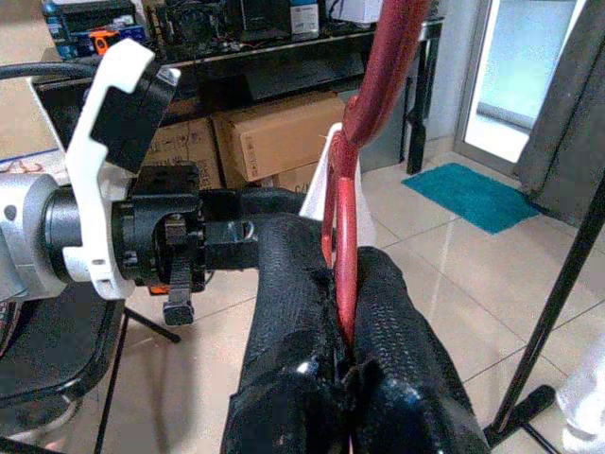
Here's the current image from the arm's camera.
Q: Which is at less depth: pixel (x=98, y=267) or pixel (x=366, y=345)?
A: pixel (x=366, y=345)
Q: What's the depth of pixel (x=418, y=341) in this frame in m? Roughly is fine. Number only.
A: 0.06
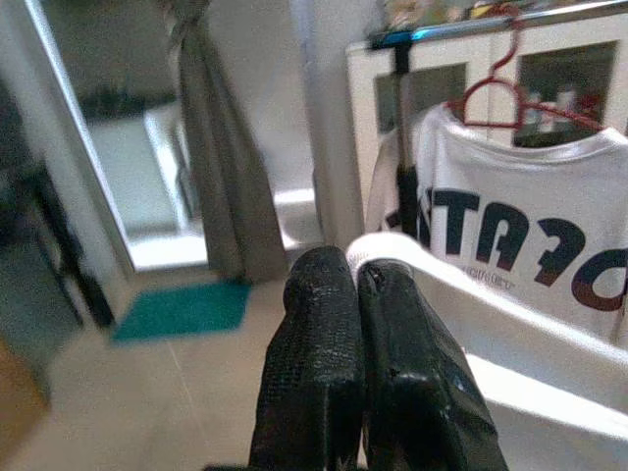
Q: Which is at less depth: pixel (x=414, y=229) or pixel (x=337, y=309)?
A: pixel (x=337, y=309)
Q: What's the depth of pixel (x=433, y=123) in this frame in m? Roughly is fine. Number only.
A: 0.55
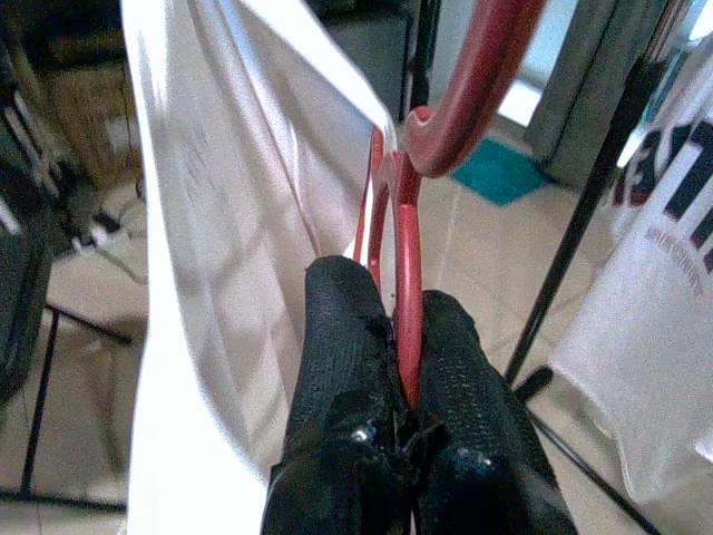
Q: Which is at less depth: pixel (x=643, y=407) or pixel (x=39, y=262)?
A: pixel (x=643, y=407)
Q: What's the depth of pixel (x=621, y=128) in this frame in m? Roughly is fine. Number only.
A: 0.48
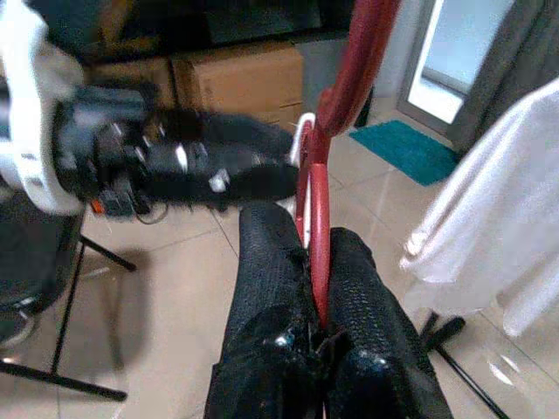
Q: Which is at less depth: pixel (x=239, y=289) or pixel (x=70, y=391)?
A: pixel (x=239, y=289)
Q: What's the depth of pixel (x=114, y=378) in this frame in m? Roughly is fine. Number only.
A: 0.87
